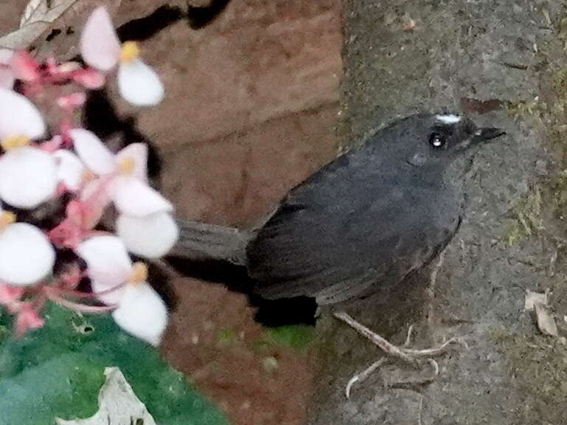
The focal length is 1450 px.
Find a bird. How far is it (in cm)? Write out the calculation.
Position in the image: (354, 216)
Edges: (171, 254), (502, 133)
Span in pixels = sqrt((502 - 171)^2 + (254 - 133)^2) = 352 px
True span: about 12.3 cm
Distance from the camera = focal length * true span / span in pixels = 1450 * 12.3 / 352 = 50.7 cm
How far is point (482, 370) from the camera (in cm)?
45.7
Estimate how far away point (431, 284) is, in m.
0.48
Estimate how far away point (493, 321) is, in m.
0.47
